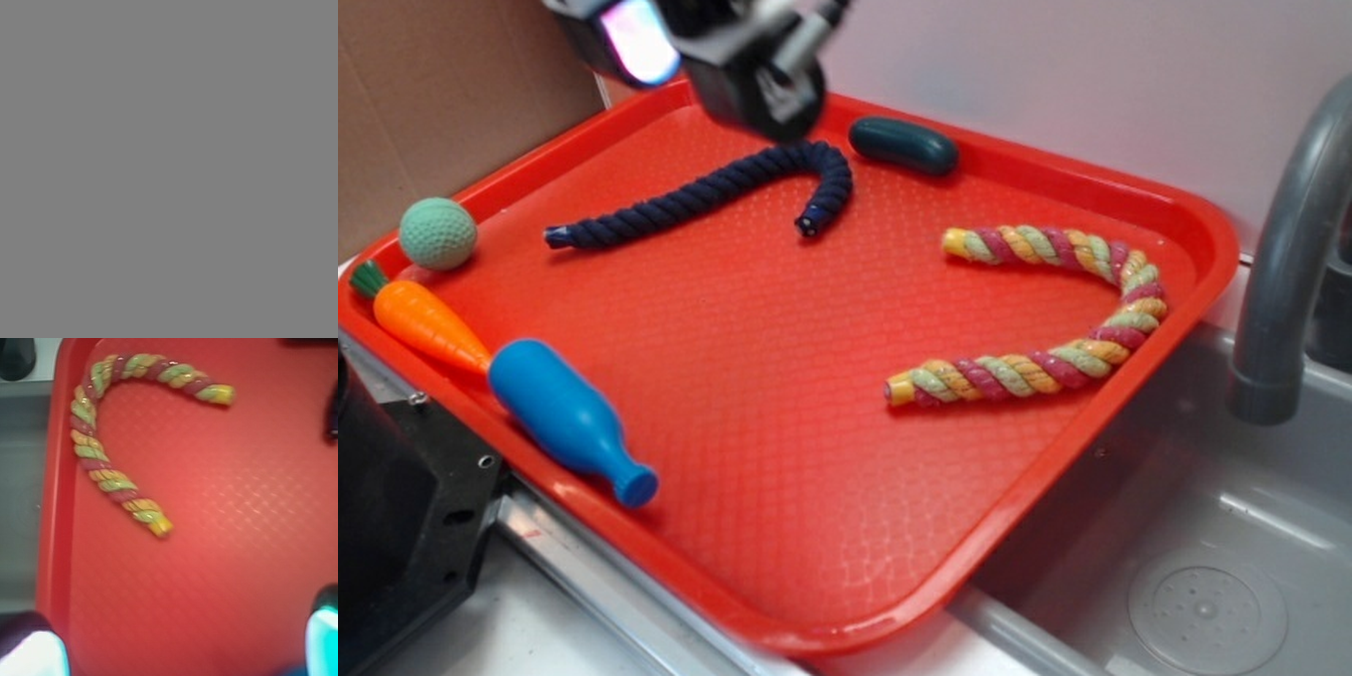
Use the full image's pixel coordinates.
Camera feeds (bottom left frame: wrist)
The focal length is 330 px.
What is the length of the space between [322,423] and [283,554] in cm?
9.8

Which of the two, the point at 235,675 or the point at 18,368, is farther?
the point at 18,368

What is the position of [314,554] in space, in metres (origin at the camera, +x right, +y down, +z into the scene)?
(0.095, 0.031, 0.211)

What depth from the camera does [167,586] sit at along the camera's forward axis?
0.717 ft

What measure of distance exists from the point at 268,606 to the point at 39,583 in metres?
0.149

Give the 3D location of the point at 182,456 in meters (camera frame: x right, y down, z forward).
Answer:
(0.009, -0.036, 0.235)

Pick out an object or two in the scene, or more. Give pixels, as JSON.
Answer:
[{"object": "multicolored rope", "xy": [85, 428]}]

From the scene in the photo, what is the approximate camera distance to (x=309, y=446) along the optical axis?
8.85 inches

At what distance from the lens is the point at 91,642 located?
217 mm

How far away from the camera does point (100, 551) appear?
22.9cm

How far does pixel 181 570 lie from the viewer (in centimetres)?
21.9

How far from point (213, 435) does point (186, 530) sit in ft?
0.231

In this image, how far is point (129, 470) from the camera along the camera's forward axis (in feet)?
0.779

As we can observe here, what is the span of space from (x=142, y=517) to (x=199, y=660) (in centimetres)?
9.9

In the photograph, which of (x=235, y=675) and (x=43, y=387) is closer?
(x=235, y=675)

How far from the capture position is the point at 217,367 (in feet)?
0.797

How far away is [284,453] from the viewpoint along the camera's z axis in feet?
0.742
